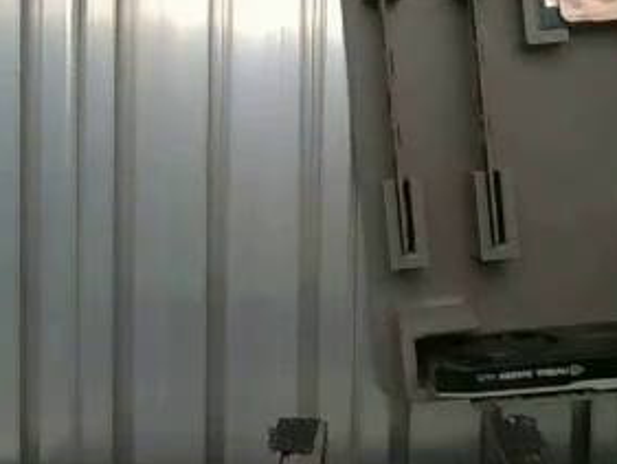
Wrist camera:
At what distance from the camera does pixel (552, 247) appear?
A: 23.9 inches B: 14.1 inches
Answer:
B
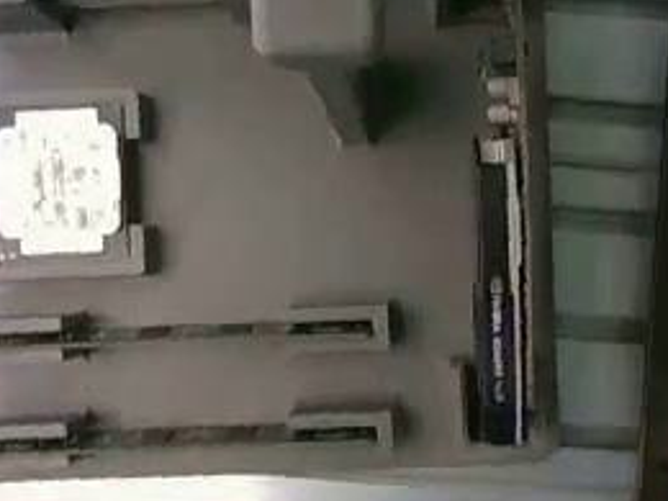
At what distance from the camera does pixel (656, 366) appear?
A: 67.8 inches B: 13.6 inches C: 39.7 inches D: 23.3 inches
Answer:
B
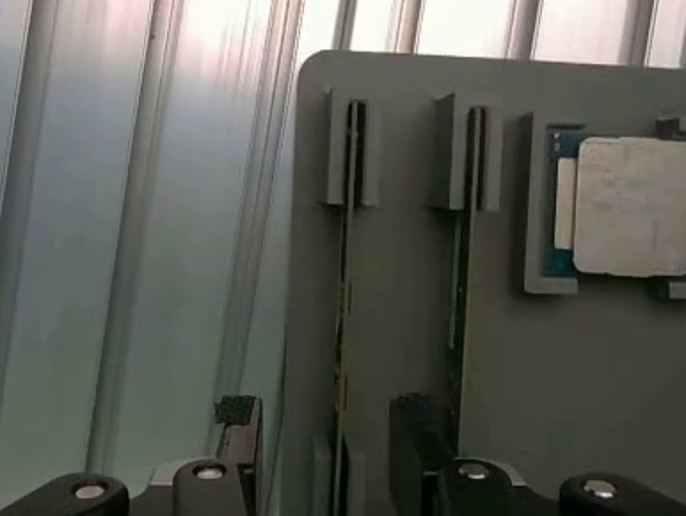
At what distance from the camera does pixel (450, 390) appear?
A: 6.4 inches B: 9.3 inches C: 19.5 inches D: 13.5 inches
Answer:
B
